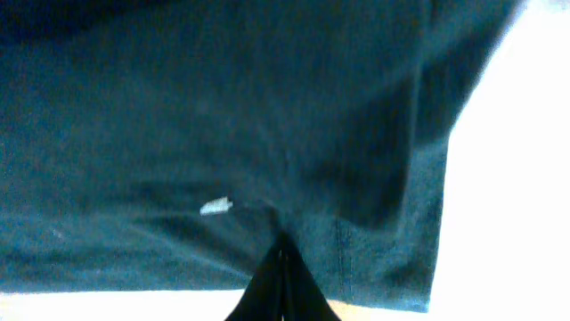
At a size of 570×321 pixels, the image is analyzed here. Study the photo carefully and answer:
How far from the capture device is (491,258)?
86 mm

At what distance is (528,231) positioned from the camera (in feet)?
0.255

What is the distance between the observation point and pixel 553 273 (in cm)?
8.5

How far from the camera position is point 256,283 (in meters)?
0.069

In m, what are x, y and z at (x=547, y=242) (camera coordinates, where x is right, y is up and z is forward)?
(0.073, -0.023, 0.079)

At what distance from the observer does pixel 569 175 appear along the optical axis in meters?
0.066

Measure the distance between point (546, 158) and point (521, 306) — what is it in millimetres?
62

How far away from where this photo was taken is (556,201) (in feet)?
0.233

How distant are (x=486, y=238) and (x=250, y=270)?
77 millimetres

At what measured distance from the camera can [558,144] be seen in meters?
0.063

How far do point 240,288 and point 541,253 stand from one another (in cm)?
10.1

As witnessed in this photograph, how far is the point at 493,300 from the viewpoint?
0.096 metres

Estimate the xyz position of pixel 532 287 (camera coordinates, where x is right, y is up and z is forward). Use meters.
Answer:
(0.078, -0.040, 0.090)

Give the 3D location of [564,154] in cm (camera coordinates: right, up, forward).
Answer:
(6.3, 0.1, 6.4)

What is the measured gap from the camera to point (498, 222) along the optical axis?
3.06 inches

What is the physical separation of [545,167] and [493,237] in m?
0.025
